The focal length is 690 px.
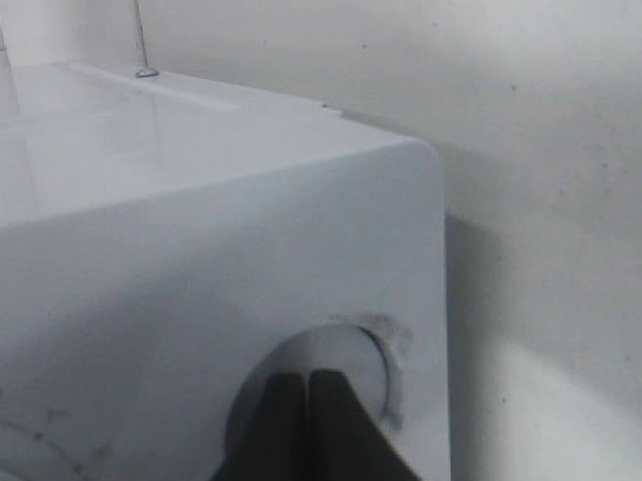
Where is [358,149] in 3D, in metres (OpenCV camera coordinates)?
(0.006, -0.015, 0.114)

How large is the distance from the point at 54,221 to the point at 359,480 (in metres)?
0.051

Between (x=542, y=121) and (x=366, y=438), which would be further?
(x=542, y=121)

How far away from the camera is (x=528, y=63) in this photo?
0.123 metres

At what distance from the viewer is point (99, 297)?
0.310 feet

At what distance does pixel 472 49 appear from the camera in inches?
5.30

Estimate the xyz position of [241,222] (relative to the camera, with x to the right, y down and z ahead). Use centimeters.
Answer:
(-1.2, -0.3, 10.3)

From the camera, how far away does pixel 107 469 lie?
0.331ft

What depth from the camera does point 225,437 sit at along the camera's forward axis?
11.0cm

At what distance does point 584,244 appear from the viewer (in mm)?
120

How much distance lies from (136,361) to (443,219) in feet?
0.188

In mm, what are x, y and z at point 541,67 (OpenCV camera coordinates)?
(38, -30, 121)

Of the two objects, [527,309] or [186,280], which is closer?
[186,280]

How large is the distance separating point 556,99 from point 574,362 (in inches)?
1.84

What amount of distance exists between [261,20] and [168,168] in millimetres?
115

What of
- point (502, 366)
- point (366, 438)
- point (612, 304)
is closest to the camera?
point (366, 438)

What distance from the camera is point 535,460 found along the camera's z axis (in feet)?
0.461

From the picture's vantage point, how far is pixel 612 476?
0.124 metres

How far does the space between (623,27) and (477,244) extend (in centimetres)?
5.1

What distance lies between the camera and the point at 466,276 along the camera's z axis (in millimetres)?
149

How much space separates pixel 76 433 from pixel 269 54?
0.141 metres

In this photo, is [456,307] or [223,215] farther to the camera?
[456,307]

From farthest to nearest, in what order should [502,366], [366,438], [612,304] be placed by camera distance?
[502,366] → [612,304] → [366,438]
